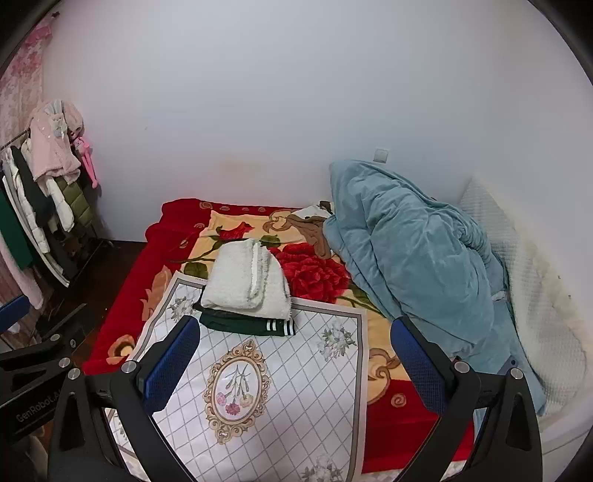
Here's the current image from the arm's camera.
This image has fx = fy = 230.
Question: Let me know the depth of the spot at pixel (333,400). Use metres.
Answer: 0.649

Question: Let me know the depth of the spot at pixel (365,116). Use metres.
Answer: 1.020

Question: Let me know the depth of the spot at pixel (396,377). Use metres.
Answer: 0.703

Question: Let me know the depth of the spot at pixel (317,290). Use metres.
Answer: 0.972

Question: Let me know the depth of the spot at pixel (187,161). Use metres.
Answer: 1.164

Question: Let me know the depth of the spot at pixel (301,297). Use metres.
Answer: 0.945

